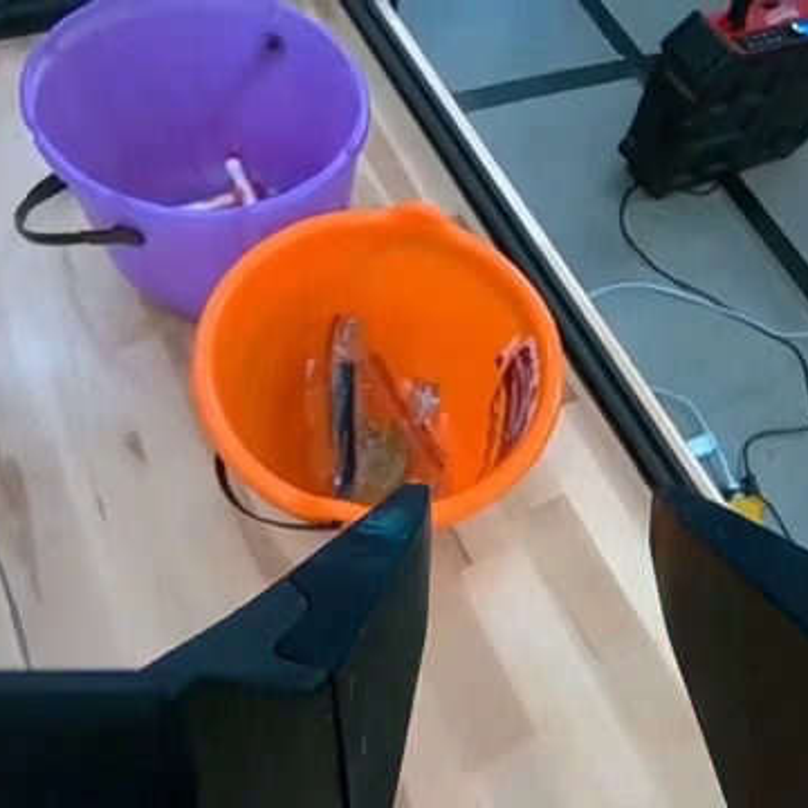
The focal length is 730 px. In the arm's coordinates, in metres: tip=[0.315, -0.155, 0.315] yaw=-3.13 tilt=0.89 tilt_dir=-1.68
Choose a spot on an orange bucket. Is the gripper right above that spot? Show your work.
Orange bucket: at (387, 268)
Spot straight below the gripper: (419, 736)
Gap right in the image: about -0.036 m
Gap up in the image: about 0.217 m
Image right, in the arm's axes = (cos(yaw), sin(yaw)) = (cos(-3.13), sin(-3.13)) = (-1.000, -0.012)
Image up, in the arm's axes = (-sin(yaw), cos(yaw)) = (0.012, -1.000)
Move = gap right * image right + gap up * image up = -0.036 * (-1.000, -0.012) + 0.217 * (0.012, -1.000) = (0.039, -0.217) m
Target = tip + move = (0.315, -0.155) + (0.039, -0.217) = (0.354, -0.372) m
Distance to move = sqrt(0.039^2 + (-0.217)^2) = 0.220 m
Lined up (within 0.02 m)? 0.220 >= 0.02, so no
